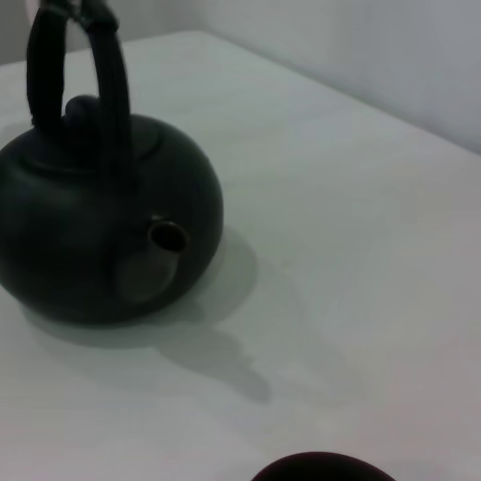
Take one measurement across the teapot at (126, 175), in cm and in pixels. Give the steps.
Physical span: about 11.3 cm
Edges: (15, 138), (223, 207)
Span in pixels = sqrt((223 - 15)^2 + (207 - 138)^2) = 219 px
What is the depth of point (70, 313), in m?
0.296
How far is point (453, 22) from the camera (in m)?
0.425
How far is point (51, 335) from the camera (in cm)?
31.6
